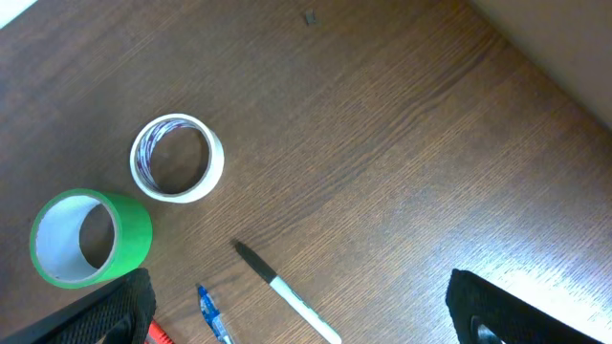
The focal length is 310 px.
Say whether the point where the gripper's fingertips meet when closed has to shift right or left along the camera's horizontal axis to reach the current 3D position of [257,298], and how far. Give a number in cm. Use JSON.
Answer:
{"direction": "left", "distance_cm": 4.5}

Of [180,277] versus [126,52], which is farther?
[126,52]

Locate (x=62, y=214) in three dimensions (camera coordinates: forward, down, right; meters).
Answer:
(0.300, 0.043, -0.235)

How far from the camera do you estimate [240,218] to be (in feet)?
1.05

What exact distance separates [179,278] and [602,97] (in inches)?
17.42

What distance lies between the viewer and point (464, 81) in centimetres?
32.3

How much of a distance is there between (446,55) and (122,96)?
14.26 inches

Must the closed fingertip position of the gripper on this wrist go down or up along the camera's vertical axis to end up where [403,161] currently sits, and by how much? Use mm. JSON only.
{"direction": "up", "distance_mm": 45}

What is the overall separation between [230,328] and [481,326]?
276 millimetres

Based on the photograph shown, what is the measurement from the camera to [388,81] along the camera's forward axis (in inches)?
12.98

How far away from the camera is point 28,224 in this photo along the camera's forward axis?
1.107 ft

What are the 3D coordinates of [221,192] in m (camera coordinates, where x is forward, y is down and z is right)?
(0.325, 0.023, -0.086)

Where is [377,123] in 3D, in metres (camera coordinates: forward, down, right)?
(0.323, -0.049, 0.077)

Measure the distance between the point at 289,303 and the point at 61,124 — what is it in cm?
32.6

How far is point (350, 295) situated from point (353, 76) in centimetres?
22.5

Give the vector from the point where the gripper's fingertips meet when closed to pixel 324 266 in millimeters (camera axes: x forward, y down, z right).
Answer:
(210, 59, 21)

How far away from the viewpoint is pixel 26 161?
0.35 metres

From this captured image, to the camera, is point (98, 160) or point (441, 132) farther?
point (98, 160)

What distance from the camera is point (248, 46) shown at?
0.35m

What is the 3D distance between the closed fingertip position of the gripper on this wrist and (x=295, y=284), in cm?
22.3

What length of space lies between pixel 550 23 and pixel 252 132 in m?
0.30

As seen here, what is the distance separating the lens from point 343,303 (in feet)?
0.98

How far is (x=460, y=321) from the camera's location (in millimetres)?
89

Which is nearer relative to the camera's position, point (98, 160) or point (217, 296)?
point (217, 296)

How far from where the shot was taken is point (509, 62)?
32.2 centimetres
